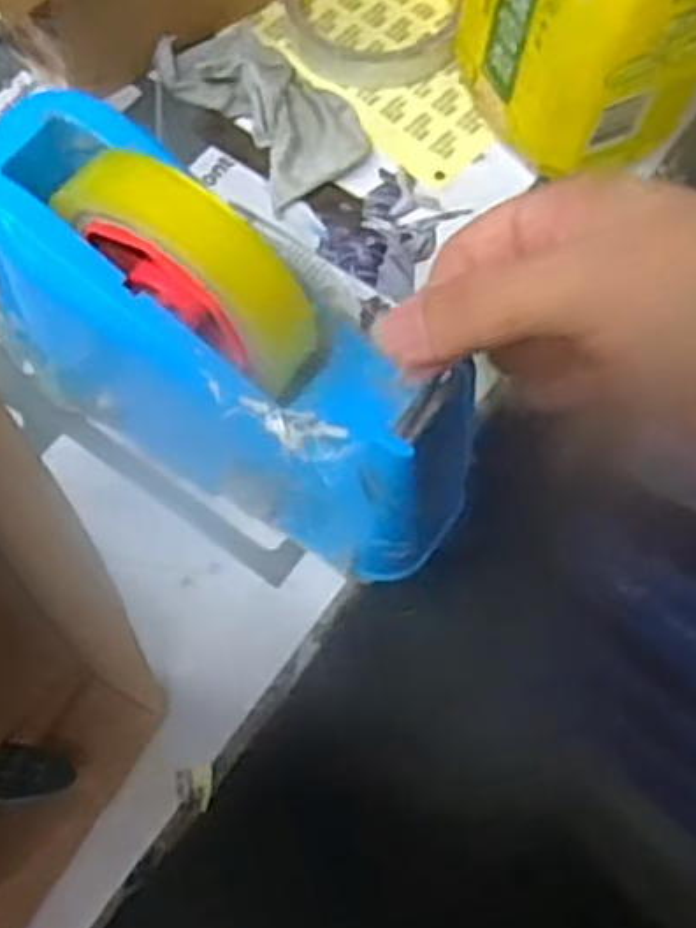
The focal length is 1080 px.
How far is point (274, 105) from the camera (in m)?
0.488
